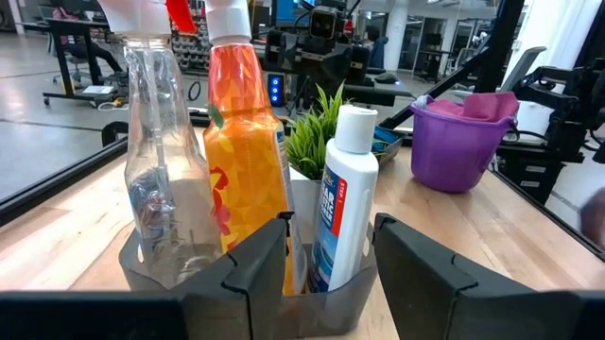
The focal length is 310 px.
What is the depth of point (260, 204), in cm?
21.8
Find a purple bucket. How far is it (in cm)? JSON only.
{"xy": [454, 150], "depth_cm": 48.1}
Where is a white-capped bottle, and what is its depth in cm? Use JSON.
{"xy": [345, 197], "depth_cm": 20.9}
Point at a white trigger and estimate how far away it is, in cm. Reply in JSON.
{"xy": [228, 21], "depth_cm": 22.5}
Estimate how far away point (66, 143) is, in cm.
276.8
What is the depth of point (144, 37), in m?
0.183
